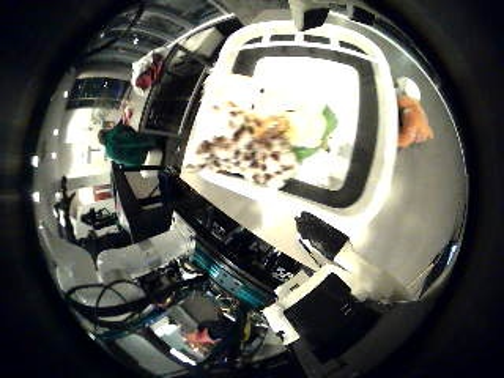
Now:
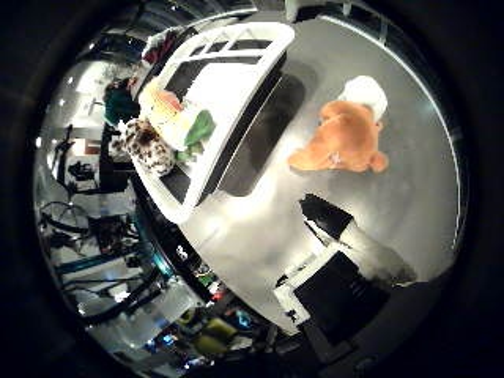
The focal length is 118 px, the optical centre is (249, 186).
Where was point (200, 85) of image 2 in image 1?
[269, 78]
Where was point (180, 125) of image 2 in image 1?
[316, 113]
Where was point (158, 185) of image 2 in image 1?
[294, 197]
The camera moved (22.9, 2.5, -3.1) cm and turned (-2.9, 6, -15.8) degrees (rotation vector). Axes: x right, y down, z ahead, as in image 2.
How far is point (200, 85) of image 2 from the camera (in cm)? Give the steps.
Match in image 1: (269, 78)
Lens distortion: too large to triangulate
Depth by eye ≈ 24.5 cm
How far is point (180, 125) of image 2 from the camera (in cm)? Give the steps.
Match in image 1: (316, 113)
Lens distortion: too large to triangulate
Depth by eye ≈ 17.6 cm
